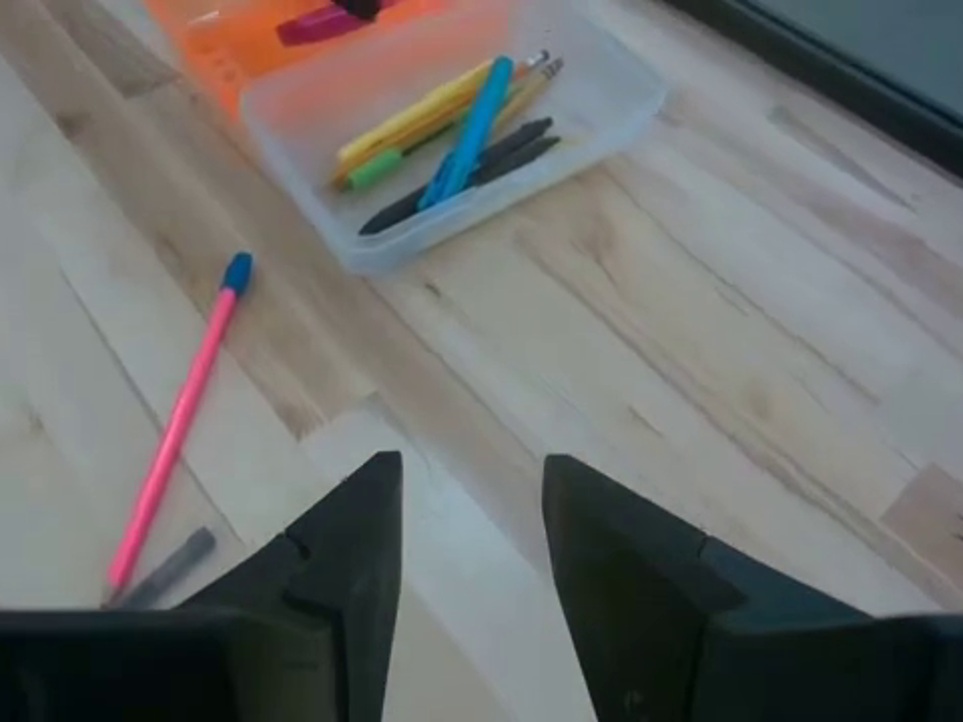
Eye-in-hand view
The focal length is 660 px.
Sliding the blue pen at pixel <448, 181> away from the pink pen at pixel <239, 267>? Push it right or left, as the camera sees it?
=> Right
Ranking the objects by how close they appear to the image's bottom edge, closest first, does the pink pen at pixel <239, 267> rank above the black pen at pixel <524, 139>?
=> Yes
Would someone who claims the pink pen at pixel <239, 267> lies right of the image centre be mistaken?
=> Yes
